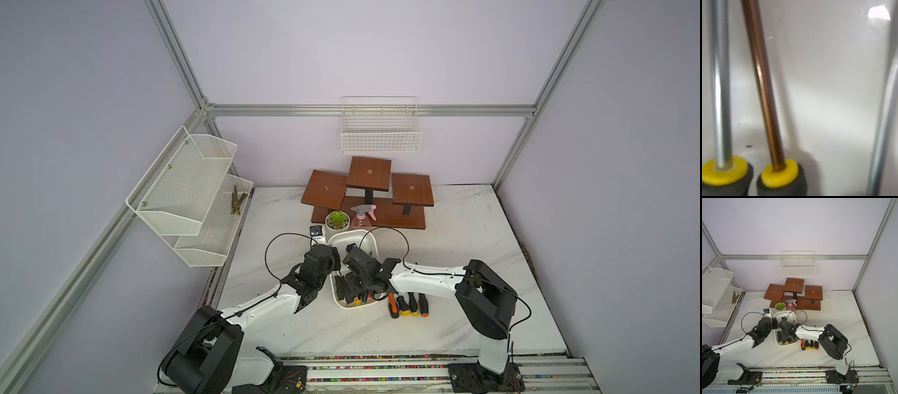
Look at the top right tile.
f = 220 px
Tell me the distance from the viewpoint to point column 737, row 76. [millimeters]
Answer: 89 mm
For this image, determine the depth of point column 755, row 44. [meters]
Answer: 0.078 m
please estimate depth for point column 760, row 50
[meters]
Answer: 0.079 m
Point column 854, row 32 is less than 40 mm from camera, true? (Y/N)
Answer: N
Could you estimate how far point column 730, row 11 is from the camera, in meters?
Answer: 0.080 m
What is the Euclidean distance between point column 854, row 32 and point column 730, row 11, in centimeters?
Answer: 4.0 cm
